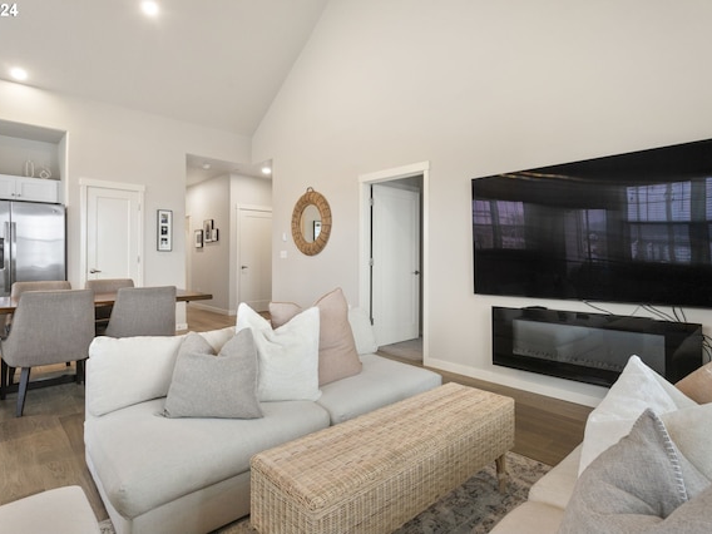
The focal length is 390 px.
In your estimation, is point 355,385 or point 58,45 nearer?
point 355,385

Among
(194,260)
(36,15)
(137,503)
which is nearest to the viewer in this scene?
(137,503)

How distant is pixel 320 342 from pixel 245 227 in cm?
591

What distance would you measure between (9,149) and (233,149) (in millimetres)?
2924

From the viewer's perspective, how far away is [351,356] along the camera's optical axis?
7.93 ft

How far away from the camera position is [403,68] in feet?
13.9

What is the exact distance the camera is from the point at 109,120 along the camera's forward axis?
17.7 ft

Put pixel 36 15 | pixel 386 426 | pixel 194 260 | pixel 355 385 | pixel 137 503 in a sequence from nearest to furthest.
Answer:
pixel 137 503 → pixel 386 426 → pixel 355 385 → pixel 36 15 → pixel 194 260

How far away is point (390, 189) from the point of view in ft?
16.3

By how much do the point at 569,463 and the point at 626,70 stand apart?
2.75 metres

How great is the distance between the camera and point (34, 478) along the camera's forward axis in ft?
6.57

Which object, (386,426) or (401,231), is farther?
(401,231)

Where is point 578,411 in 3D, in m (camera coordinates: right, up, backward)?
(1.65, -1.07, -2.89)

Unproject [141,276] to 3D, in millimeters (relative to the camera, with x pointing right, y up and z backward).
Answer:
(-3050, -133, -5652)

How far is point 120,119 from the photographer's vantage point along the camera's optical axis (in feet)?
18.0

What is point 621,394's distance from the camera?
44.1 inches

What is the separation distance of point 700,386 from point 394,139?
3637mm

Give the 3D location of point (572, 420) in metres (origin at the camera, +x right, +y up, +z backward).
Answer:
(1.51, -1.07, -2.74)

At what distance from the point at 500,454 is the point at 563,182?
2.15m

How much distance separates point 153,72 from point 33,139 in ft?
6.74

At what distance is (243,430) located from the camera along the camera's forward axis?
1.65 meters

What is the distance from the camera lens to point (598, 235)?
9.36 ft
